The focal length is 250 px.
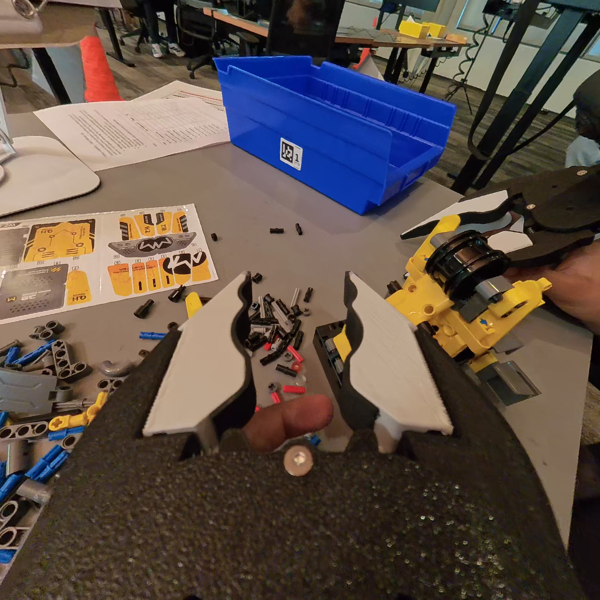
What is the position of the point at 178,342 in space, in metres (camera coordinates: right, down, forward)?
(-0.042, 0.015, 0.086)

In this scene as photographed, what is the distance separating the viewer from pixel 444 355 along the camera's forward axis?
3.23 inches

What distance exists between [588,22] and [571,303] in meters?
2.346

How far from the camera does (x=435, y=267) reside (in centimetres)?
13.0

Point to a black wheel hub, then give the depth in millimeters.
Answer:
[464, 259], 120 millimeters

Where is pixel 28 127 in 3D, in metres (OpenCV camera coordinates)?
(-0.387, -0.247, 0.360)

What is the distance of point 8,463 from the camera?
129 millimetres

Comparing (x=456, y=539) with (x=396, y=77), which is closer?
(x=456, y=539)

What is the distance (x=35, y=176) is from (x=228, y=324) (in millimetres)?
366

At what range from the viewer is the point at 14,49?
2.347 metres

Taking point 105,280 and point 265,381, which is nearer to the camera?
point 265,381

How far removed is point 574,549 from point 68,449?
13.69 inches

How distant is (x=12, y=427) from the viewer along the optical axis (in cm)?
13.8

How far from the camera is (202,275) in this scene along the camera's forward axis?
0.772 feet

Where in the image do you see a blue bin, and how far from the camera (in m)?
[324,130], 0.294 m

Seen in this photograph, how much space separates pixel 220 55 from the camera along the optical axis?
10.332ft

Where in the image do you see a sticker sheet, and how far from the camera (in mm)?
[97, 259], 229 mm

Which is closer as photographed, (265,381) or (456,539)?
(456,539)

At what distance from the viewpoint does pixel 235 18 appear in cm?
166.3

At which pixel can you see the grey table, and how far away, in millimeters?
(259, 194), 336 millimeters

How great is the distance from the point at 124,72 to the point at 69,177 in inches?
155.31
